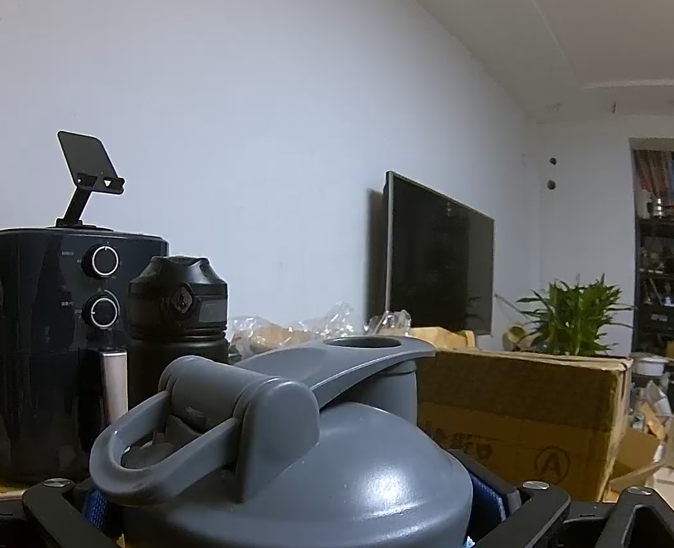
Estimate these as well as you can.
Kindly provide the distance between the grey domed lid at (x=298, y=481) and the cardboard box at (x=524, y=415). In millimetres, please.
433 mm
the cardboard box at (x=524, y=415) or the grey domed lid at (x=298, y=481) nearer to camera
the grey domed lid
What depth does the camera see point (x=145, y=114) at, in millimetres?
1017 mm
